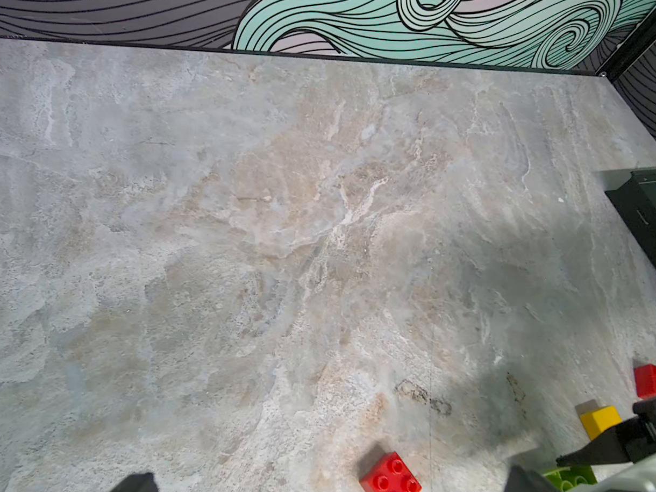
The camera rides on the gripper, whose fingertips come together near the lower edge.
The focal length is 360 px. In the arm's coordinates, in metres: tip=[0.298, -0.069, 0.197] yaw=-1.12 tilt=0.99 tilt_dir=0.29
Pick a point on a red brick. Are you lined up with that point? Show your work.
Red brick: at (391, 485)
Going straight down, the gripper lands at: (266, 490)
Offset right in the image ≈ 0.091 m
Offset up in the image ≈ 0.004 m
Image right, in the arm's axes = (cos(yaw), sin(yaw)) = (cos(-1.12), sin(-1.12)) = (0.436, -0.900)
Image up, in the arm's axes = (-sin(yaw), cos(yaw)) = (0.900, 0.436)
Move = offset right × image right + offset up × image up = 0.091 × (0.436, -0.900) + 0.004 × (0.900, 0.436) = (0.043, -0.080) m
New position = tip + move = (0.298, -0.069) + (0.043, -0.080) = (0.341, -0.149) m
Length of the move = √(0.043² + (-0.080)²) = 0.091 m
Lined up (within 0.02 m)? 0.091 ≥ 0.02, so no
